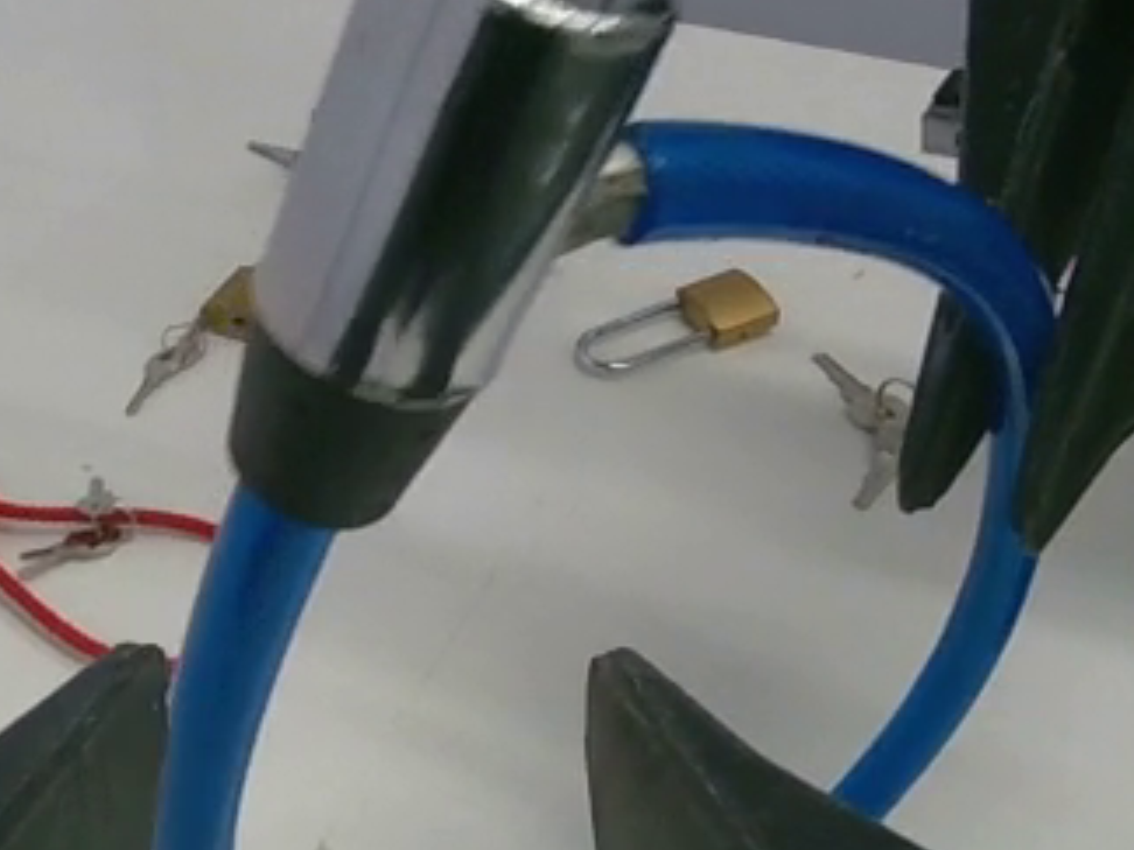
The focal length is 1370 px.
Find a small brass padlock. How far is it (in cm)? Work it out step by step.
Location: (726, 309)
Opposite edges: (576, 353), (771, 295)
Span in pixels = √((771 − 576)² + (353 − 295)²) = 203 px
True span ≈ 7.3 cm
Depth = focal length × true span / span in pixels = 1370 × 7.3 / 203 = 49.3 cm
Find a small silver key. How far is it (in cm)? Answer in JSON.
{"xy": [180, 348], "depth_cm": 50.4}
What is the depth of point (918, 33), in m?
0.673
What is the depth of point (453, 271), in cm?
11.8
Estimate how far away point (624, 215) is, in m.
0.138
